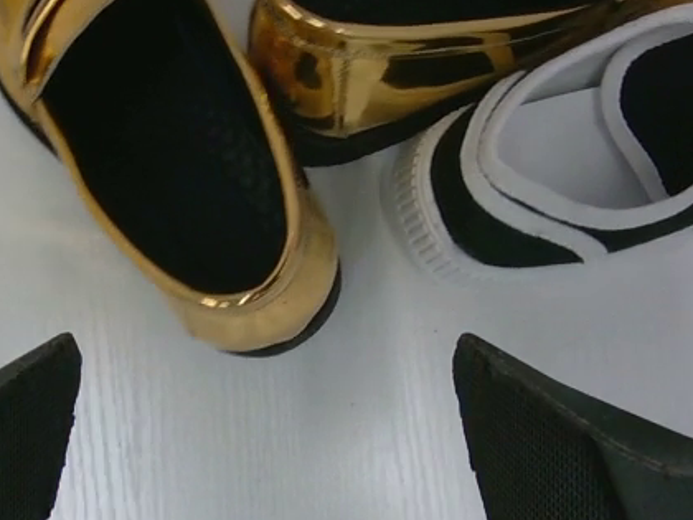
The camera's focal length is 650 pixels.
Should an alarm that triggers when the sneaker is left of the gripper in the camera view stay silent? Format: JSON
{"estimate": "yes"}
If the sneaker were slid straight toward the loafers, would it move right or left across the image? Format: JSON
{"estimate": "left"}
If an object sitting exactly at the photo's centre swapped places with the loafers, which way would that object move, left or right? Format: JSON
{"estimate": "left"}
